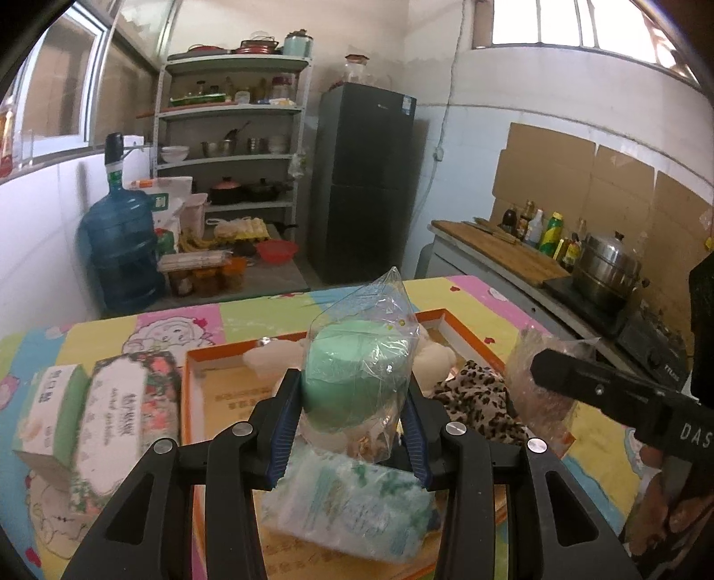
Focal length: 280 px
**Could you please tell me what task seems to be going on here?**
The gripper seems to be moving a plastic-wrapped green item into or out of an open box on the table.

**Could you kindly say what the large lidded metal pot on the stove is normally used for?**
Cooking or steaming food

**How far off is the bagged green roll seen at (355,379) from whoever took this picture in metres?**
0.088m

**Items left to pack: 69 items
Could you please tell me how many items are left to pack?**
There are 69 items left to pack.

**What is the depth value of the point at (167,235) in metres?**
0.953m

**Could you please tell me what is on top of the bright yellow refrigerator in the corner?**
The refrigerator is actually dark grey rather than yellow, and a glass jar is on top of it.

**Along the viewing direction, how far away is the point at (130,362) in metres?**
0.162m

